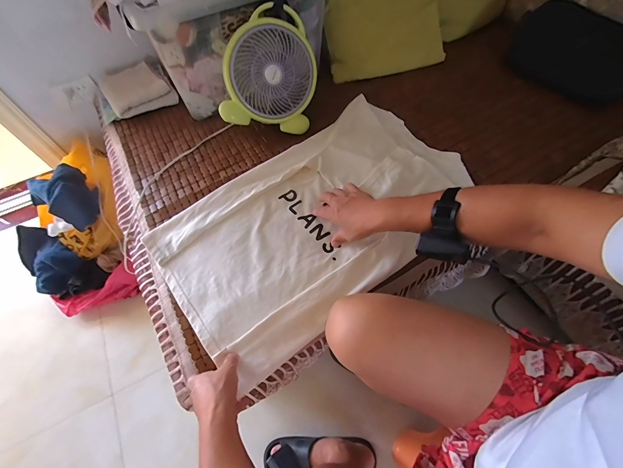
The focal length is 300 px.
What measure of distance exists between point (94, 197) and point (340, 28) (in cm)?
102.2

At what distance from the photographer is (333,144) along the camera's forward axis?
727mm

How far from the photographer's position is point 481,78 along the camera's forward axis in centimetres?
90.2

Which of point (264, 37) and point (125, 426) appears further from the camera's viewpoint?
point (125, 426)

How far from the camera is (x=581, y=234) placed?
1.119 feet

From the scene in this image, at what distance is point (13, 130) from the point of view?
0.935 metres

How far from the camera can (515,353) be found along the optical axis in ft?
1.328

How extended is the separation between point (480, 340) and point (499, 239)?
0.141 metres

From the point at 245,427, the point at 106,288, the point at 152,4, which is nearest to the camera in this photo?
the point at 152,4

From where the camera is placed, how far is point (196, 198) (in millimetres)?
683

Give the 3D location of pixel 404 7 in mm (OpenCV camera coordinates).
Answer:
(291, -704, 924)

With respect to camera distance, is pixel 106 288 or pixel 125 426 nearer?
pixel 125 426

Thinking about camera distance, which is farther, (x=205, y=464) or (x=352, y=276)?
(x=352, y=276)

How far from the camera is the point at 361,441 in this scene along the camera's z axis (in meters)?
0.763

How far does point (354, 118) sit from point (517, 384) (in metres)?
0.632

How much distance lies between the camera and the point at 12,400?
81.7 cm

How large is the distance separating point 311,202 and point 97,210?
28.16 inches

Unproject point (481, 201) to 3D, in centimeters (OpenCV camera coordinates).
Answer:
(23.1, -4.5, 40.3)

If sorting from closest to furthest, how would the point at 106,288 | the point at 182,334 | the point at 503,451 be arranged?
the point at 503,451
the point at 182,334
the point at 106,288

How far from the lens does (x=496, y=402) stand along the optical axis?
0.395 m

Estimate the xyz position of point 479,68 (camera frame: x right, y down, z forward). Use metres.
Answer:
(0.522, -0.512, 0.919)

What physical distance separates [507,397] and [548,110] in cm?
84.7

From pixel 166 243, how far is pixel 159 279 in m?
0.076
